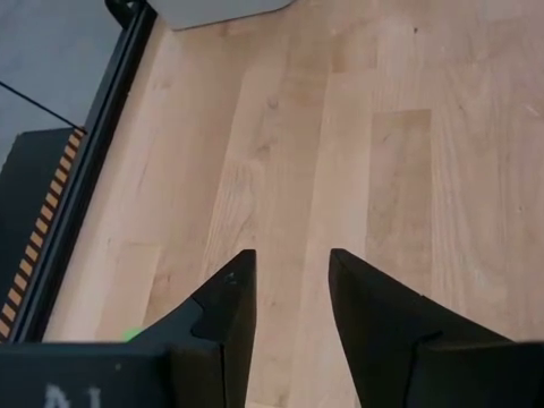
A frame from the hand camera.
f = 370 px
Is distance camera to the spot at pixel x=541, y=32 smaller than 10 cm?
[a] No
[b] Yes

a

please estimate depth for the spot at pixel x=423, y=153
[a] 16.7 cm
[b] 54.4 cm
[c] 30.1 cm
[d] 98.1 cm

c

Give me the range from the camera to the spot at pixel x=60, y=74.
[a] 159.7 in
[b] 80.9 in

b

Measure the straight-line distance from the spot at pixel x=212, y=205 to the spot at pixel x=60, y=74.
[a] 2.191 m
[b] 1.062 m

a

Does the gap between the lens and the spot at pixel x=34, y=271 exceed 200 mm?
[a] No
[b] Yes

b

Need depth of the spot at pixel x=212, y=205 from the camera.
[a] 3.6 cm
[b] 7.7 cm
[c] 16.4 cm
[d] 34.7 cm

d

